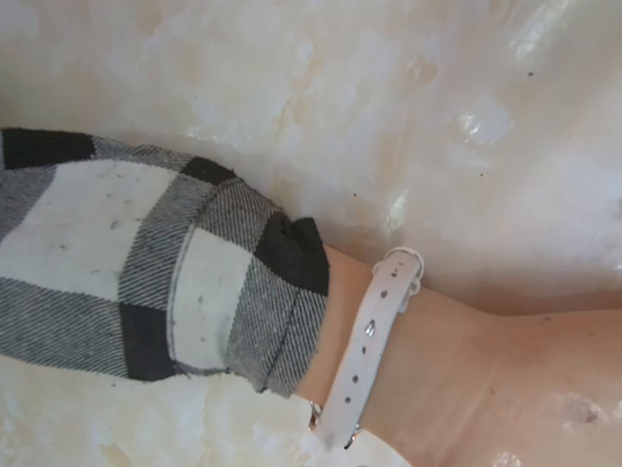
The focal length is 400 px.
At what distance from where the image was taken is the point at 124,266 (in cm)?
11.9

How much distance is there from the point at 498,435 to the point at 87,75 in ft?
0.628

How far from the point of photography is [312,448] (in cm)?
16.7

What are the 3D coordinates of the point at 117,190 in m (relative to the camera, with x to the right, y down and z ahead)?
(-0.060, -0.012, 0.132)

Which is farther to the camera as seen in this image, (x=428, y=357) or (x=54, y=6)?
(x=54, y=6)

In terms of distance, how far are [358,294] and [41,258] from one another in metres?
0.095

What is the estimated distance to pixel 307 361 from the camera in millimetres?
117

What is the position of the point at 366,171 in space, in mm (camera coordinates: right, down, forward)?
(20, -20, 142)

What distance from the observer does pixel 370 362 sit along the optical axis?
0.114 m

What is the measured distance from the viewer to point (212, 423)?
0.589ft

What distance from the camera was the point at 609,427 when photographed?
0.105 metres

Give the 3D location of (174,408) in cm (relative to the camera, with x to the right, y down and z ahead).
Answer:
(-6.2, 7.6, 18.4)

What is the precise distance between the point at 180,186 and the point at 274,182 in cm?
3.6

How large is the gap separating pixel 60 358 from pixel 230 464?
9.4 cm

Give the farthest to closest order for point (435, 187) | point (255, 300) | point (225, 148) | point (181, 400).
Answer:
point (181, 400)
point (225, 148)
point (435, 187)
point (255, 300)

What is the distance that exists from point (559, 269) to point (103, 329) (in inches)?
5.68

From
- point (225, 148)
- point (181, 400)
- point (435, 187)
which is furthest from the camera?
point (181, 400)

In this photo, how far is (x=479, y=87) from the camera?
5.00 inches

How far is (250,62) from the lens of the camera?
0.148 metres

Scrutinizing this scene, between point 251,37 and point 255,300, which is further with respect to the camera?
point 251,37

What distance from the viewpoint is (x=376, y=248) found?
0.476ft

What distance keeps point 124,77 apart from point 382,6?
0.329 ft

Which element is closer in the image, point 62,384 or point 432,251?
point 432,251
